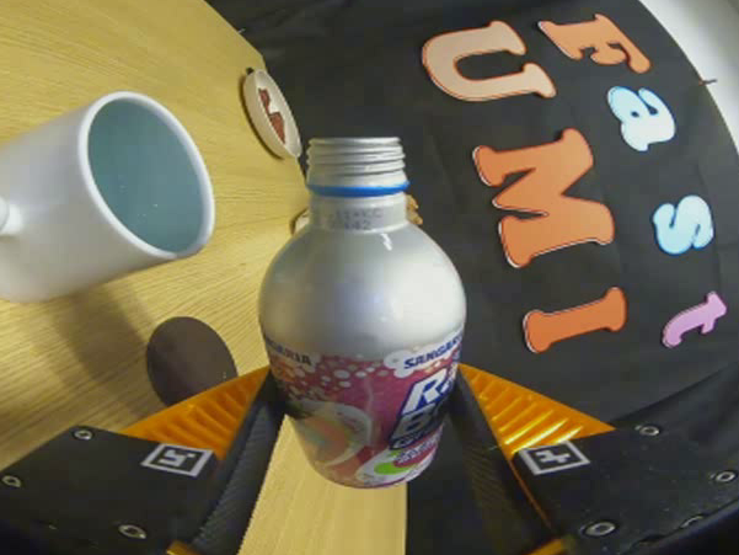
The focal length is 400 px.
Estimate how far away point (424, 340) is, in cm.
10.4
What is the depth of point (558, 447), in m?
0.07
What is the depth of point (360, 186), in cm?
10.5
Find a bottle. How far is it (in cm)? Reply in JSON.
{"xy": [363, 325], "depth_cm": 10.0}
